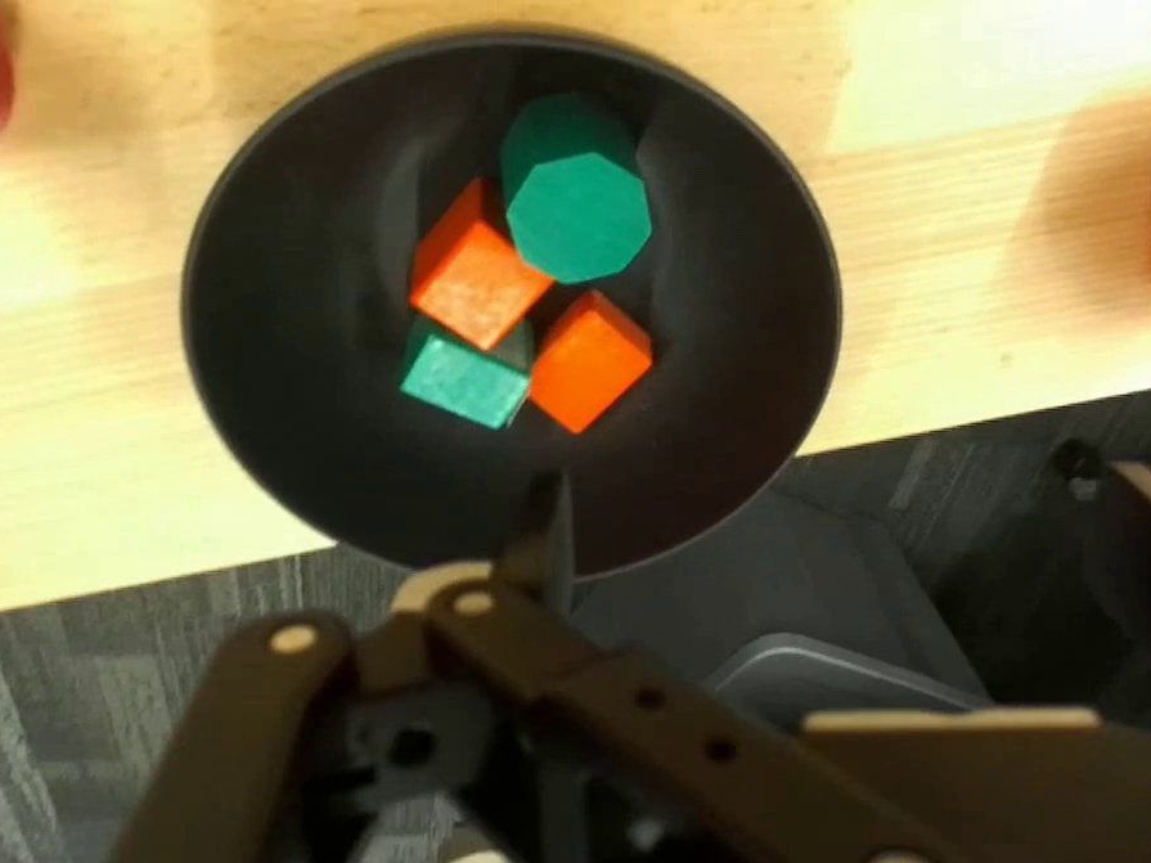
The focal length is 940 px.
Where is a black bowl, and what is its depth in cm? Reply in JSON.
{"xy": [385, 471], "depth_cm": 29.8}
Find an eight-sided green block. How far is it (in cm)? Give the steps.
Location: (574, 190)
Opposite edges: (554, 95), (591, 279)
Size in pixels = √((591 − 554)² + (279 − 95)²) = 188 px
Physical size ≈ 5.1 cm
Distance from the camera = focal length × physical size ÷ size in pixels = 940 × 5.1 ÷ 188 = 25.5 cm
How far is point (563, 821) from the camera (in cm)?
9.7
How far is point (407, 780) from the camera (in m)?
0.114
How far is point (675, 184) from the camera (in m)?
0.282
